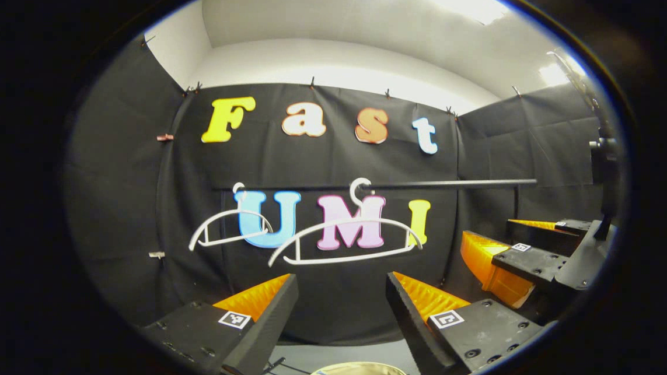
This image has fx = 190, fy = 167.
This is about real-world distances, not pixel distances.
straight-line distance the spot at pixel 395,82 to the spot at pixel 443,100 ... 62.8 cm.
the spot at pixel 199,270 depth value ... 75.2 cm.
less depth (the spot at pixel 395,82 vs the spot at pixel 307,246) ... The spot at pixel 307,246.
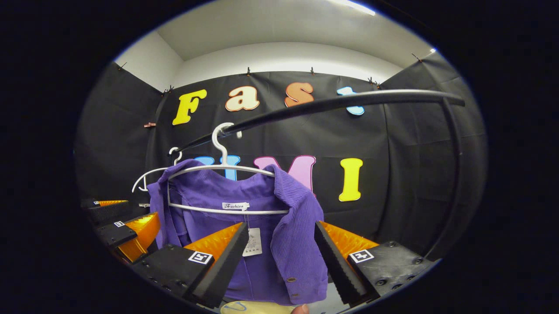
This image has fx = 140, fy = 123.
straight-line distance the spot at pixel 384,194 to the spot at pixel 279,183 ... 93.5 cm.
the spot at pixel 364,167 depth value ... 78.2 cm.
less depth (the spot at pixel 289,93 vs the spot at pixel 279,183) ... The spot at pixel 279,183.
